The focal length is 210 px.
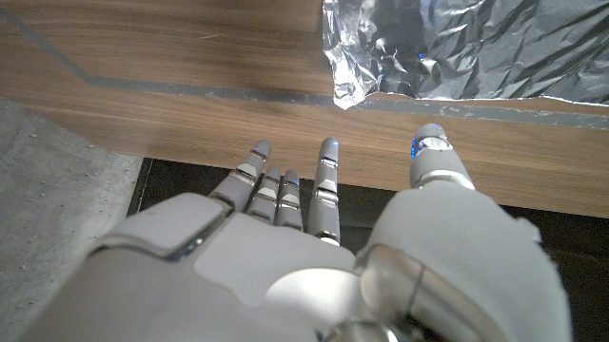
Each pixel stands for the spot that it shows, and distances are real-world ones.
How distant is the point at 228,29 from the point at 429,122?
21.8 cm

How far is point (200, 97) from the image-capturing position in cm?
25.9

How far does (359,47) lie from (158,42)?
179 millimetres

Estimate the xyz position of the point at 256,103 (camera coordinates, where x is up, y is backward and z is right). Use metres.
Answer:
(0.083, -0.252, -0.062)

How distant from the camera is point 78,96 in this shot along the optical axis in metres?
0.297

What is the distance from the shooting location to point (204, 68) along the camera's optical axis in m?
0.215

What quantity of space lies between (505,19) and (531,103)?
0.101m

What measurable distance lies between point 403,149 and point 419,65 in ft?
0.474

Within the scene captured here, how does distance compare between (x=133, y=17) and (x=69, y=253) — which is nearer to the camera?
(x=133, y=17)

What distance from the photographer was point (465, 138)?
0.833ft

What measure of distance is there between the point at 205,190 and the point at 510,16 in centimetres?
53.5

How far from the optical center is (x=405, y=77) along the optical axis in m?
0.184

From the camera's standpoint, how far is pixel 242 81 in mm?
223

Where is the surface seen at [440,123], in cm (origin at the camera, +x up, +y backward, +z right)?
(5.7, -23.7, 14.7)

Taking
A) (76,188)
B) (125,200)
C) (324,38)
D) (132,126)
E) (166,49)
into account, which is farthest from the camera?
(125,200)

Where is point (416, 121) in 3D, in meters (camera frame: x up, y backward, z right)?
(0.060, -0.240, 0.122)

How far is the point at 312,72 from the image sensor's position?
7.82 inches

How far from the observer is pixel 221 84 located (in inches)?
9.08

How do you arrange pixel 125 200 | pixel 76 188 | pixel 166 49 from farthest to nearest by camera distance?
pixel 125 200 → pixel 76 188 → pixel 166 49

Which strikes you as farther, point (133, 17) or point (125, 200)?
point (125, 200)

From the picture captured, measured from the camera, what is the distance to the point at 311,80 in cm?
20.8

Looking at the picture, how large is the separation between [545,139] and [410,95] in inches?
6.87
